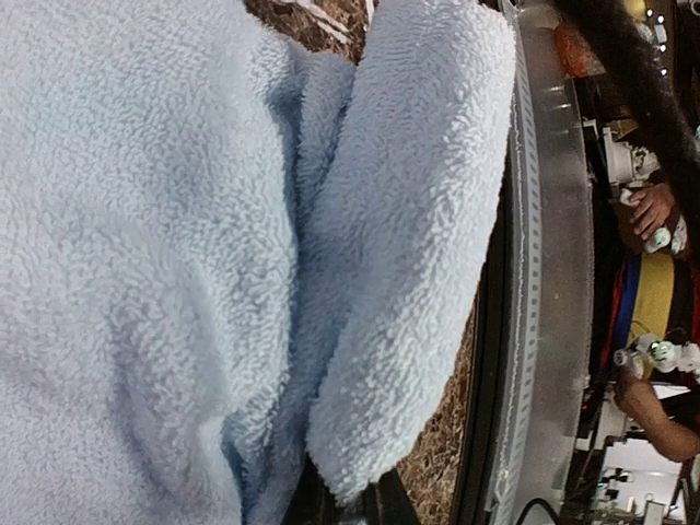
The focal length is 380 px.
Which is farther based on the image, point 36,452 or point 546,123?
point 546,123

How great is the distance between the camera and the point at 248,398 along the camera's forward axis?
7.6cm

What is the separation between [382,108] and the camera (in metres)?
0.08

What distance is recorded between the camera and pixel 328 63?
94 millimetres

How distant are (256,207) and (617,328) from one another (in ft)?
3.20

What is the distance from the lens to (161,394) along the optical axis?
0.192 ft

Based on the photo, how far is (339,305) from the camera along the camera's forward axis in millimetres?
84

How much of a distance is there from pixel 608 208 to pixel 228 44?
1.02 meters

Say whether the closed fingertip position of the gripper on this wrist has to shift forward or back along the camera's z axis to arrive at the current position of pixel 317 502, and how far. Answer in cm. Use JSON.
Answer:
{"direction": "back", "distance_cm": 2.8}

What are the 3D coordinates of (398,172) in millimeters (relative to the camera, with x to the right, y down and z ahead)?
(12, -19, 76)

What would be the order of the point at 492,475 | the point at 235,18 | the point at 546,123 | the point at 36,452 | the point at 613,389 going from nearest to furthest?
the point at 36,452, the point at 235,18, the point at 492,475, the point at 546,123, the point at 613,389

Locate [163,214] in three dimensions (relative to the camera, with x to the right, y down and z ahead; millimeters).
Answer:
(-33, -9, 65)

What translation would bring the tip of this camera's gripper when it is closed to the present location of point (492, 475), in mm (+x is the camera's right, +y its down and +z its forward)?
(109, 100, 136)

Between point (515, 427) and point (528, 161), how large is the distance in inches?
8.24

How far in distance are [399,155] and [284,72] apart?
0.04 metres

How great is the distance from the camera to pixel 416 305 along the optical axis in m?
0.07

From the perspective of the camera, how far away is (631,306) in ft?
2.35

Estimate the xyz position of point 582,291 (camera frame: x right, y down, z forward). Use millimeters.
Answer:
(343, 39, 456)

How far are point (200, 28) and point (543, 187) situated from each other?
31.3cm

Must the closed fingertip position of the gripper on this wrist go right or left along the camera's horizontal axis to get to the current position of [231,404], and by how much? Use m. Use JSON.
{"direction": "left", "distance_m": 0.025}

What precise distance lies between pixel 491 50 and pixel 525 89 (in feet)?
0.90

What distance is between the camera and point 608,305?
0.76 m

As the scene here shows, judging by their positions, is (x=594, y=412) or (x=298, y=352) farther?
(x=594, y=412)

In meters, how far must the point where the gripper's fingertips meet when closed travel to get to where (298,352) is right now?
0.04

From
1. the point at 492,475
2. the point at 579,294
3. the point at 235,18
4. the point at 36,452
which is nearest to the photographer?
the point at 36,452

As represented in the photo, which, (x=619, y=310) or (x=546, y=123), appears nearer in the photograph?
(x=546, y=123)

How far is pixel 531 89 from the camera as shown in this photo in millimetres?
302
